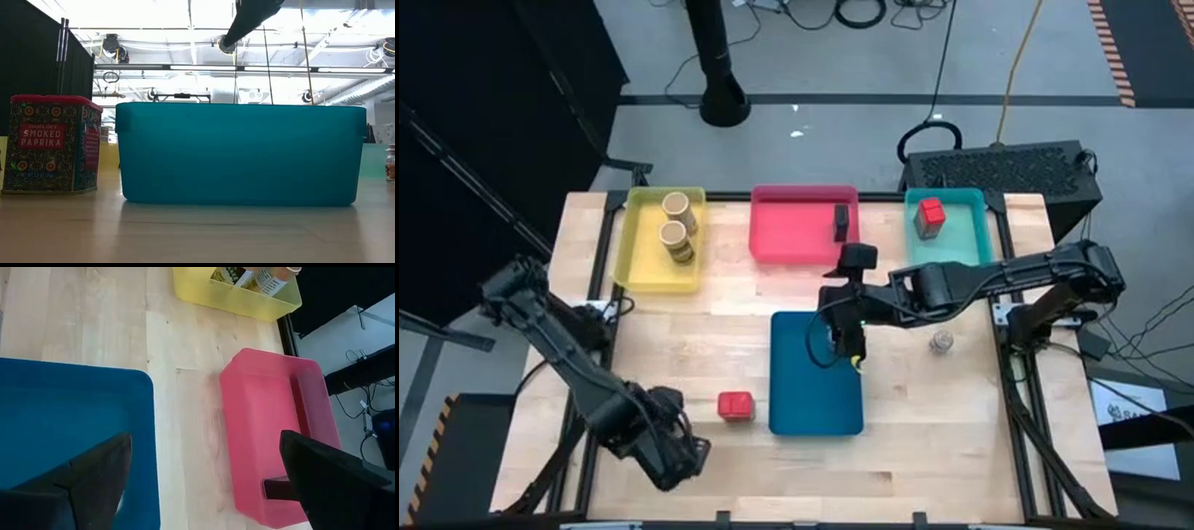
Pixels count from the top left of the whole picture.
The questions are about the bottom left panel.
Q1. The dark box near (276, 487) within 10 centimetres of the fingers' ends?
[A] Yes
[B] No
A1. [B]

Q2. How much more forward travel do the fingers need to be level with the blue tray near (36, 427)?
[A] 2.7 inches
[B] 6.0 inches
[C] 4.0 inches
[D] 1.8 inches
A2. [B]

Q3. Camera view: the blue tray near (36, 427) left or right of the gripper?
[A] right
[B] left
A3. [B]

